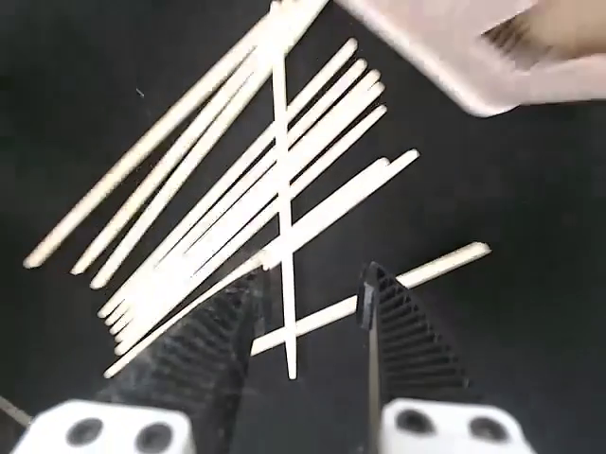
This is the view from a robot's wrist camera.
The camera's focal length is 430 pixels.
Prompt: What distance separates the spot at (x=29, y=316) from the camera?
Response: 0.232 meters

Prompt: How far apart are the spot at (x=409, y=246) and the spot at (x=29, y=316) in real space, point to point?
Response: 0.207 meters

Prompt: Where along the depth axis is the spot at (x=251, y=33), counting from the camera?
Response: 0.204 meters

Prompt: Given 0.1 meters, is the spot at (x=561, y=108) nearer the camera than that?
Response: no

